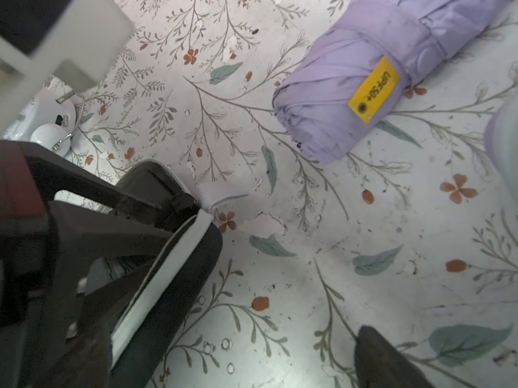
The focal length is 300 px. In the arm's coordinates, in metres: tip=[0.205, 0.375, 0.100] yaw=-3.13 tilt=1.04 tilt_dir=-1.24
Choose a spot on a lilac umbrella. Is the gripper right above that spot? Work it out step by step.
Lilac umbrella: at (407, 44)
Going straight down, the gripper lands at: (309, 347)
Offset right in the image ≈ 0.077 m
Offset up in the image ≈ 0.127 m
Image right, in the arm's axes = (cos(yaw), sin(yaw)) = (cos(-3.13), sin(-3.13)) = (-1.000, -0.012)
Image up, in the arm's axes = (-sin(yaw), cos(yaw)) = (0.012, -1.000)
Move = offset right · image right + offset up · image up = 0.077 · (-1.000, -0.012) + 0.127 · (0.012, -1.000) = (-0.075, -0.128) m
Target = tip + move = (0.205, 0.375) + (-0.075, -0.128) = (0.130, 0.247) m
Length of the move = √((-0.075)² + (-0.128)²) = 0.148 m
Lined up (within 0.02 m)? 0.148 ≥ 0.02, so no
